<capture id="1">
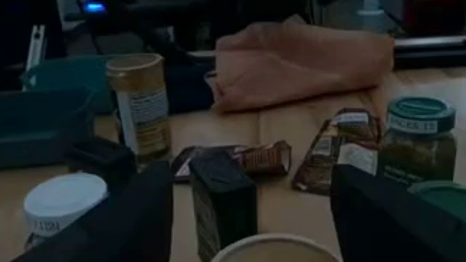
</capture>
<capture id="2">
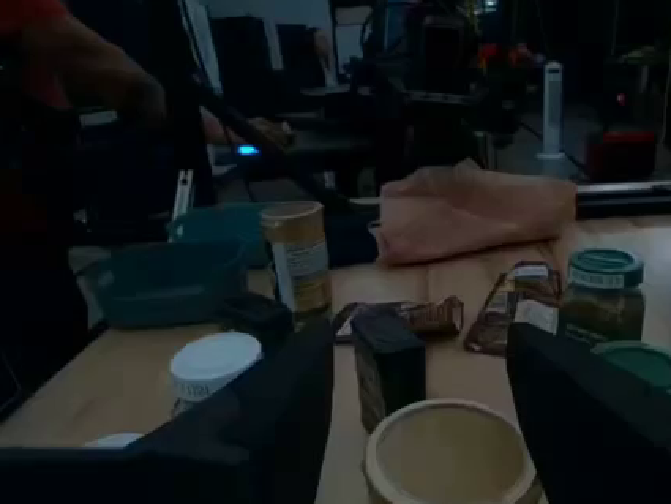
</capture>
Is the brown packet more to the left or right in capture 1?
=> right
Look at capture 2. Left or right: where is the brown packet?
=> right
